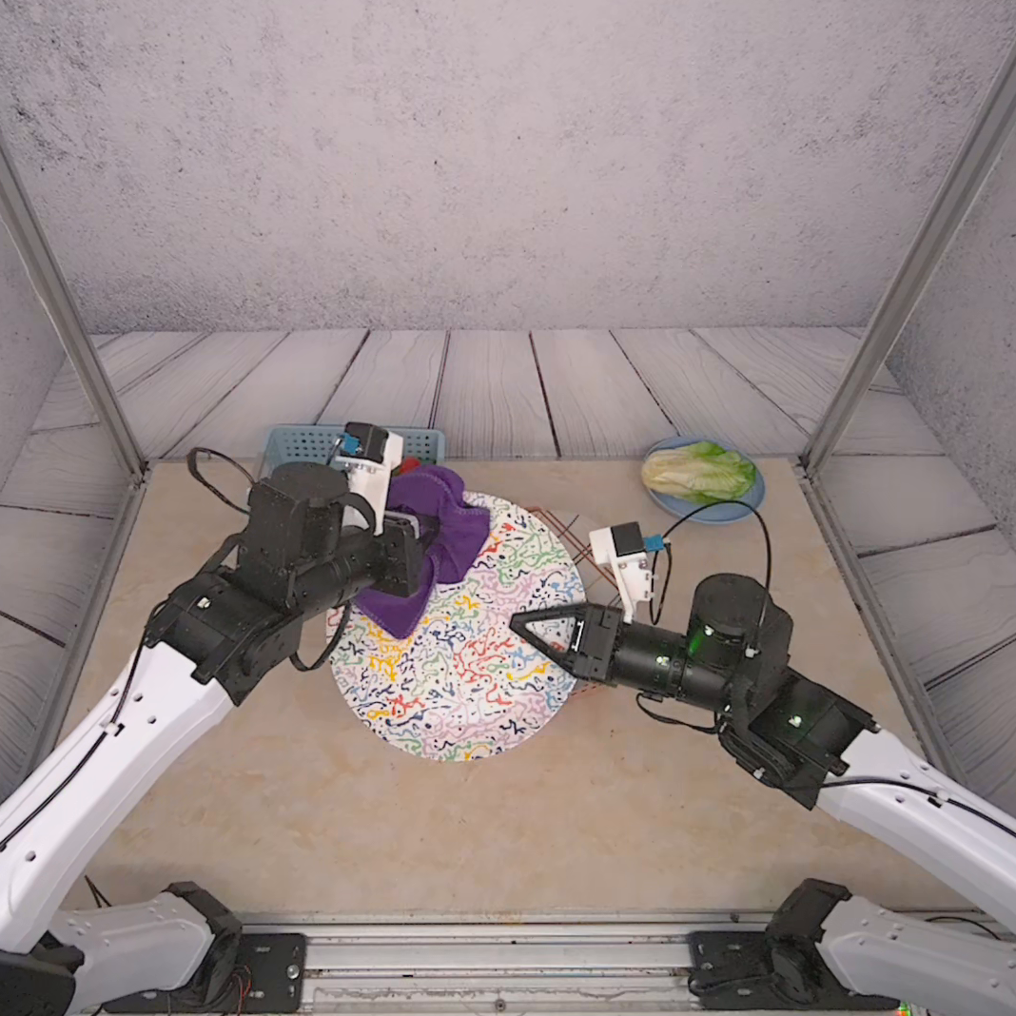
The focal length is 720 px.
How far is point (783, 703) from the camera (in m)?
0.560
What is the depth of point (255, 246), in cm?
98.1
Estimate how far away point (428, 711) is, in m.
0.671
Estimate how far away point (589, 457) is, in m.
1.265
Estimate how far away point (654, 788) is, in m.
0.878
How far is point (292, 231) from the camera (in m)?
0.970
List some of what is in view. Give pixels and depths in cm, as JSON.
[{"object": "green lettuce head", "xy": [710, 473], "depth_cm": 113.1}]
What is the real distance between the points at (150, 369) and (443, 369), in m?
0.462
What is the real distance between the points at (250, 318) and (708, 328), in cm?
68.6
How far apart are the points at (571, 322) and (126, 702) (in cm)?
84.0
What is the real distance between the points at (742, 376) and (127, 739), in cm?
104.3
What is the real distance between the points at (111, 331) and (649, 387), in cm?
84.2
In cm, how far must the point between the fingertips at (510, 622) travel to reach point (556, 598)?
4.8
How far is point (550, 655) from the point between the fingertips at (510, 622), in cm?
5.3
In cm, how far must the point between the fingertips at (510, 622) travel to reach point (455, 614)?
5.5
